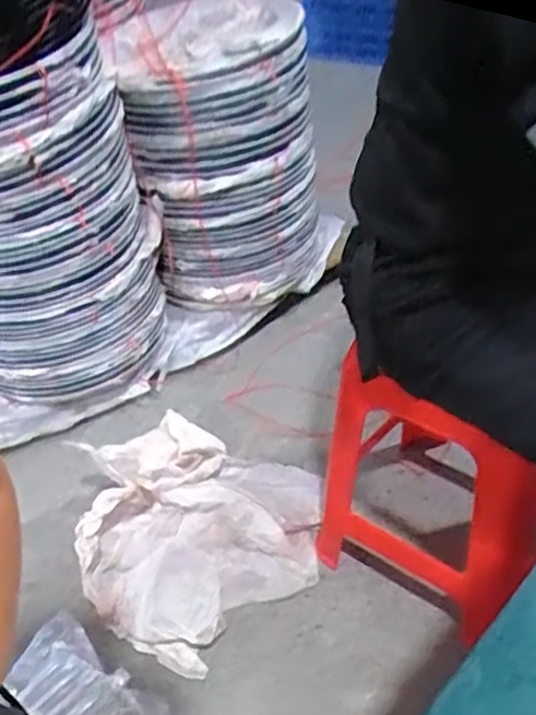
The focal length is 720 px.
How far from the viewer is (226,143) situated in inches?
52.09

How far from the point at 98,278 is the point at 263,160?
0.392m

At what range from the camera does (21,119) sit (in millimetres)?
1045

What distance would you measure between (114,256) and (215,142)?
0.277m

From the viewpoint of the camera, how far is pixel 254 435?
154.4 centimetres

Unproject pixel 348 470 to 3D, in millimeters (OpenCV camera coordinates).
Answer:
(126, 176, 1115)

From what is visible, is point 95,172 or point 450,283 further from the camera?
point 95,172

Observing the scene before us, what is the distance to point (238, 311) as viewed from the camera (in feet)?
5.439

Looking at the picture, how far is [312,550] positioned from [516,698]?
3.044ft

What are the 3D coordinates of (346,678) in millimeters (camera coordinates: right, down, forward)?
(124, 504, 1107)

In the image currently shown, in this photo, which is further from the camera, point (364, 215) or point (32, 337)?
point (32, 337)

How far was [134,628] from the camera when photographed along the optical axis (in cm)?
115.6

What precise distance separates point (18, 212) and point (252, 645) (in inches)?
31.54

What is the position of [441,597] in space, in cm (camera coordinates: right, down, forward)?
(28.9, 39.9, 118.4)

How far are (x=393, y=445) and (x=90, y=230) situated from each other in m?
0.713

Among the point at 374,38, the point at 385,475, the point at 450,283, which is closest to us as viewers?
the point at 450,283

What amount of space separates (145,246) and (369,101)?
74.3 centimetres

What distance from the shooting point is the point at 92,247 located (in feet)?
4.260

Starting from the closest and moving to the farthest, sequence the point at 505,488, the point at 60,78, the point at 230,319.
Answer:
the point at 505,488, the point at 60,78, the point at 230,319

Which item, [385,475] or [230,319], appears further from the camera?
[230,319]

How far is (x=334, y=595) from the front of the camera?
1222mm

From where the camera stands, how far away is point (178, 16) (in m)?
1.513

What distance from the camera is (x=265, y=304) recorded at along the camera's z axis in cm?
170.6
